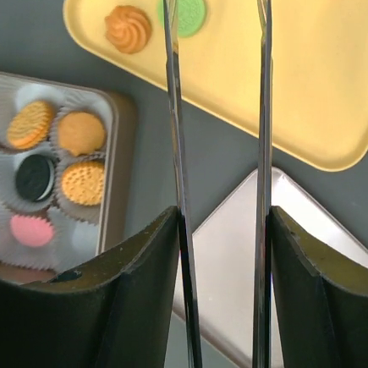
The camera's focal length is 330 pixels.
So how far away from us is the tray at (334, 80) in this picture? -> approx. 0.309 m
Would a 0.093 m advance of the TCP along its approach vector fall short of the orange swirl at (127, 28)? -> yes
